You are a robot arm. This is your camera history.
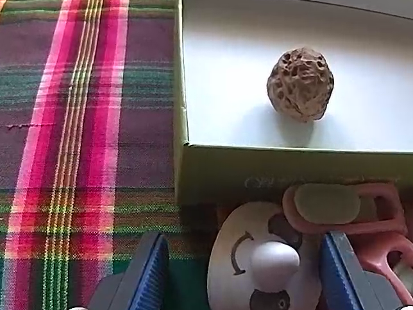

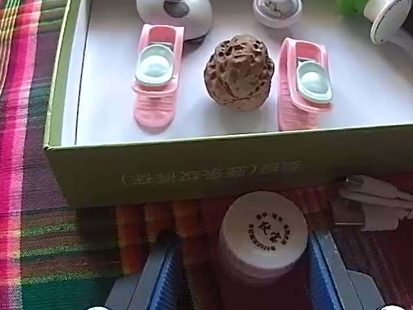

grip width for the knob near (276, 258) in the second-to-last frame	1.4 centimetres
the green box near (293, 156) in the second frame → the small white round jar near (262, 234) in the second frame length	2.7 centimetres
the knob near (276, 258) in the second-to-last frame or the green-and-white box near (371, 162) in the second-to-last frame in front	The knob
